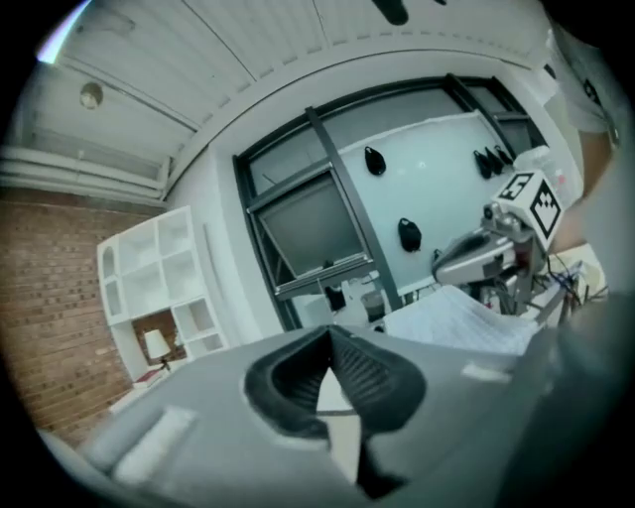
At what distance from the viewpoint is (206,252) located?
0.987 m

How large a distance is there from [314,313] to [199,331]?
97.7 cm

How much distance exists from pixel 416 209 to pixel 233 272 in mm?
1402

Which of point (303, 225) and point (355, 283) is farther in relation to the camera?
point (303, 225)

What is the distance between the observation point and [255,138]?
123.2cm

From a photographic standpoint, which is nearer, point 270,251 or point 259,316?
point 259,316

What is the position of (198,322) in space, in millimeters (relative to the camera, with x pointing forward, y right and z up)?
(889, -972, -566)

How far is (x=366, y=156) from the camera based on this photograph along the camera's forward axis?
103.7 cm

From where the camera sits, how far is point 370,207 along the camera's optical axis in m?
1.071

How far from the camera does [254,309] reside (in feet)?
3.196

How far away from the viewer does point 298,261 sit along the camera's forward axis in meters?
1.437

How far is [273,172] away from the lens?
1387 mm

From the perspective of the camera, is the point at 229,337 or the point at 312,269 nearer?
the point at 229,337

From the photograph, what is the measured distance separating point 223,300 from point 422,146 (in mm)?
2005

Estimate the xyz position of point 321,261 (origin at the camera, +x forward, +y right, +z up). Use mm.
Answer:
(1377, -25, -106)

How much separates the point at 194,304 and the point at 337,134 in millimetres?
1906

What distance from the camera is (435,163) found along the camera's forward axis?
36.49 inches

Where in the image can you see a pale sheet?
(456,317)
